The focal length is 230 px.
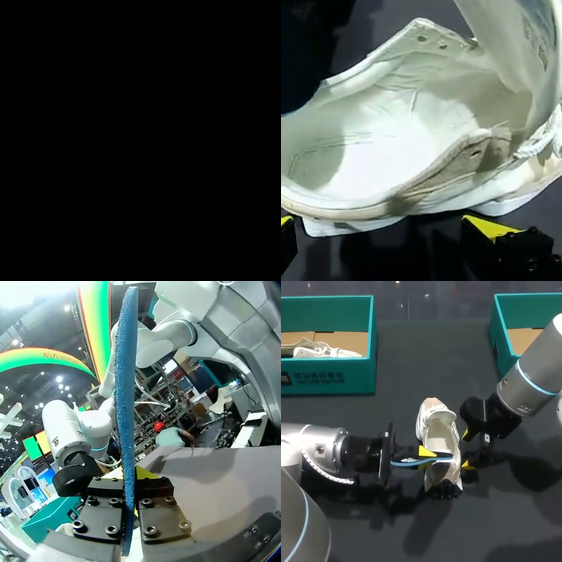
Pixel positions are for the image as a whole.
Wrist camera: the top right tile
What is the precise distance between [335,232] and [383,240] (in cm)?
3.9

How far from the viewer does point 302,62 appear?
0.295 ft

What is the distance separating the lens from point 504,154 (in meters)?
0.104

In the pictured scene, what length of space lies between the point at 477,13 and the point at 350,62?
0.185m

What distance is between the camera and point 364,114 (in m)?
0.154

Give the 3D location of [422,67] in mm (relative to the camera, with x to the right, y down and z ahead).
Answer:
(2, -46, 141)

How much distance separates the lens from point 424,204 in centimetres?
11.2

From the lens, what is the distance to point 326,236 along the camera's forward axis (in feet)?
0.557

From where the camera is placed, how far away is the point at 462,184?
0.357ft

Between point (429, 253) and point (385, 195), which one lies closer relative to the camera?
point (385, 195)

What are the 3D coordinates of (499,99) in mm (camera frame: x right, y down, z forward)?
(59, -29, 165)

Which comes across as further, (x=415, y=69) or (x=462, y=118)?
(x=462, y=118)

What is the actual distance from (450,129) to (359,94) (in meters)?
0.073

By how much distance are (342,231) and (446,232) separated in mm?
83

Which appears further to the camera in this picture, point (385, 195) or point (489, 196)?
point (489, 196)

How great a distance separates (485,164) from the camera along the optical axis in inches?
4.03

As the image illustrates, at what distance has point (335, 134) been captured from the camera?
0.491 feet

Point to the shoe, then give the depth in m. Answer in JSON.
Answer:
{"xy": [396, 150], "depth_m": 0.164}
